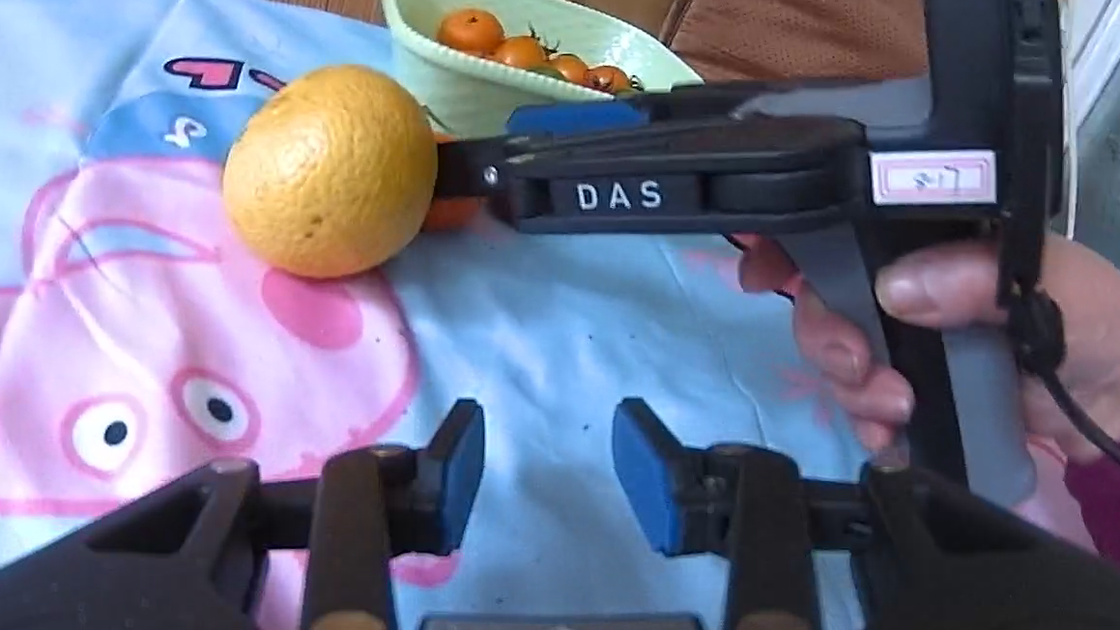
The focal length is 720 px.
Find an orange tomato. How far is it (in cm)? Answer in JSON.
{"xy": [474, 31], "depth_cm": 38.7}
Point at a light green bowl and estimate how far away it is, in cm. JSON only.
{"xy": [470, 97], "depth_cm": 27.9}
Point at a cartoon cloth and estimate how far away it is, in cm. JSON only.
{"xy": [23, 319], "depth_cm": 15.3}
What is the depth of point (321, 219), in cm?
19.5
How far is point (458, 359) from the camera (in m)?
0.212
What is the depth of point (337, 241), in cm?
20.1
